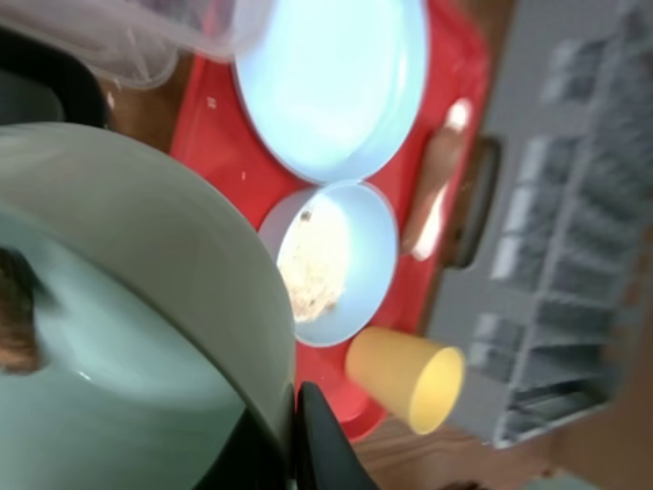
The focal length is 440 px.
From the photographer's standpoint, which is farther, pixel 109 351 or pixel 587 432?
pixel 587 432

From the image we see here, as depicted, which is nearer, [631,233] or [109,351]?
[109,351]

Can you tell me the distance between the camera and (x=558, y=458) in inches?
38.77

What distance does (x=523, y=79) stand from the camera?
1.511 ft

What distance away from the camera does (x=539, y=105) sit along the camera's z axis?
449mm

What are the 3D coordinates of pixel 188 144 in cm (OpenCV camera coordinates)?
(-8.4, -6.1, 26.3)

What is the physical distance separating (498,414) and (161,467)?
41.0cm

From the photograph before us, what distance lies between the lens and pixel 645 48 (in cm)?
54.5

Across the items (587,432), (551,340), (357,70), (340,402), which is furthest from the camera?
(587,432)

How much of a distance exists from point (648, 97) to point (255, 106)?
2.113 ft

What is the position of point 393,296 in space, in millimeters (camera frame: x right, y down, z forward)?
(64, 49, 433)

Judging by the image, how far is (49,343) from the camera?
12.4 centimetres

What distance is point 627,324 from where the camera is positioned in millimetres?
798

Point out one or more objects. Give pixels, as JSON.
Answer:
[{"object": "pale blue bowl", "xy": [129, 274]}]

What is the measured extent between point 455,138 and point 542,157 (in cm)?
10.6

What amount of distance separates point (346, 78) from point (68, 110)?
19.9 centimetres

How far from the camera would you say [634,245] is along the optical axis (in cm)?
79.4

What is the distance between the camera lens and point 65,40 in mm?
201
